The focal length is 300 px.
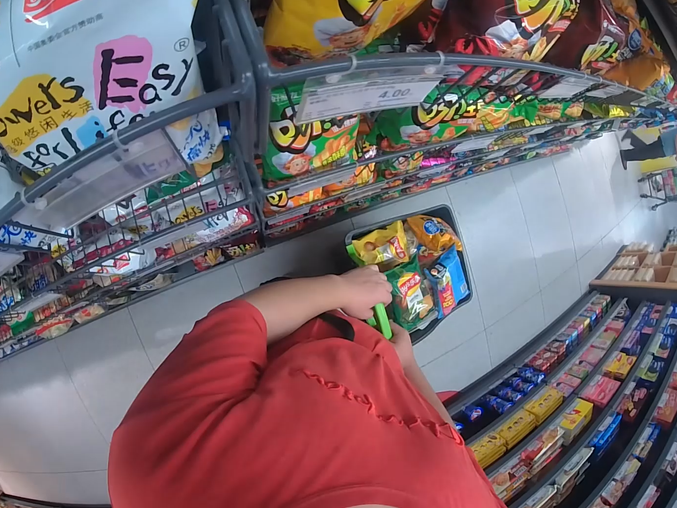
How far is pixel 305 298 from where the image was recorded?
460mm

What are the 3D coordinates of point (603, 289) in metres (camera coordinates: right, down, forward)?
(2.252, 0.289, 1.796)

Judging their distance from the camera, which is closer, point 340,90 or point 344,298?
point 340,90

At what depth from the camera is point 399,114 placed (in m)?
0.419

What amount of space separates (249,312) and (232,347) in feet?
0.238

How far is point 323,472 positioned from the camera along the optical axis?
18.2cm

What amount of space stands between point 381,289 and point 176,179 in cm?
40.2

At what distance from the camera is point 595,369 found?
116.6 centimetres

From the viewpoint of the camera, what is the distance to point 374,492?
17.8cm

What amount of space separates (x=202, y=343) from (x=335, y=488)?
7.43 inches

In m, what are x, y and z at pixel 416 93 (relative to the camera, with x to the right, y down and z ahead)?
(0.057, -0.117, 0.192)

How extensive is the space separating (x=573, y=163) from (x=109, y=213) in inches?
112.83

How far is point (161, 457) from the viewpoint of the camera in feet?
0.449

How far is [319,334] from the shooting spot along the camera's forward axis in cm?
43.6

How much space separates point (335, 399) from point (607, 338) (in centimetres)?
208.3

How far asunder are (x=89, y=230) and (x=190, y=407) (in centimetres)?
58.2

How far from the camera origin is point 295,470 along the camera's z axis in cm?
17.4

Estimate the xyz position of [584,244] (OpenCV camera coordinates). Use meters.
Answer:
(2.088, -0.087, 1.930)

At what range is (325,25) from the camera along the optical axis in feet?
0.488
